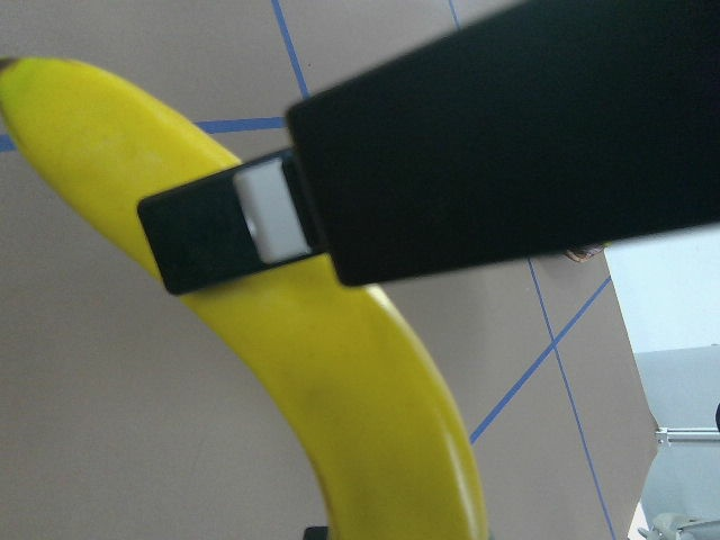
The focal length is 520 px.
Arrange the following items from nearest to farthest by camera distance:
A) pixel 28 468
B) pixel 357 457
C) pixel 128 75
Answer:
pixel 357 457 → pixel 28 468 → pixel 128 75

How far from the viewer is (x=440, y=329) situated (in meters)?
0.616

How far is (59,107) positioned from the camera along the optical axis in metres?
0.121

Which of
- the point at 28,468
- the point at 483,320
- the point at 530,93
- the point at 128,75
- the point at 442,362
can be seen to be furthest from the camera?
the point at 483,320

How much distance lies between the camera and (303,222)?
9.5 cm

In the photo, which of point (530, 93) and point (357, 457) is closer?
point (530, 93)

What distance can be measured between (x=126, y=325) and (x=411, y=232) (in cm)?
31.7

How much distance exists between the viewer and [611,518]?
901mm

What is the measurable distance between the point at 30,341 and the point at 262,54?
1.043ft

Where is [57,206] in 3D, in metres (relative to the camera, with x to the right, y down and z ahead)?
(-0.190, -0.041, 0.327)

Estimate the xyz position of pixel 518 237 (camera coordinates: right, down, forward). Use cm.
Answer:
(2.0, -0.4, 6.8)

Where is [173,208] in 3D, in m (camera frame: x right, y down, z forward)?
(-0.038, -0.013, 0.106)

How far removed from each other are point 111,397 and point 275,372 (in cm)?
25.6

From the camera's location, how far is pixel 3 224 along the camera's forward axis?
30.3 centimetres

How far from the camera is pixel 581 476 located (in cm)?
83.7

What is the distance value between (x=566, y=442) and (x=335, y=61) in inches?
25.95

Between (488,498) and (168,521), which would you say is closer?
(168,521)

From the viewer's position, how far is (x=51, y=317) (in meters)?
0.313

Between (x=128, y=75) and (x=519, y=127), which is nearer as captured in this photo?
(x=519, y=127)

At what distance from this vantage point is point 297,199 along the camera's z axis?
9.5cm

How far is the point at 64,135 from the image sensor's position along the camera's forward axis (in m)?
0.121

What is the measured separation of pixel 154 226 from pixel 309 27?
49.7 cm

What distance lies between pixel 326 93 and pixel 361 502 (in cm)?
8.9
